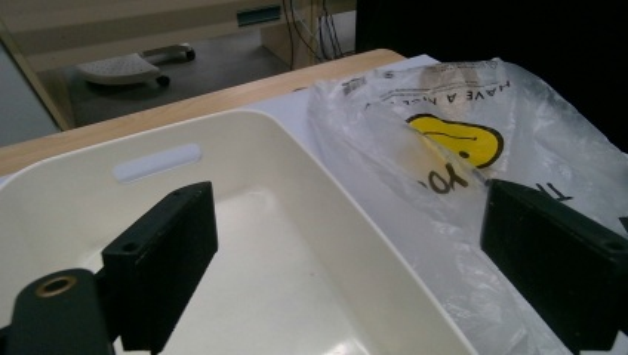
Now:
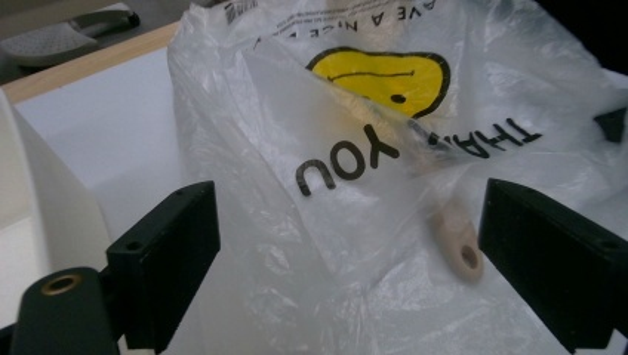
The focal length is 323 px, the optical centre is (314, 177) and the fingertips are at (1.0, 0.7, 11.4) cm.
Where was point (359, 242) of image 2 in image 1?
[449, 231]
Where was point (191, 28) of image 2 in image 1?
[318, 96]
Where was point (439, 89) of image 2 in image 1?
[494, 152]
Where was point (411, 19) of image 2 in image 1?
[476, 100]
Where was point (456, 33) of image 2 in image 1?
[510, 116]
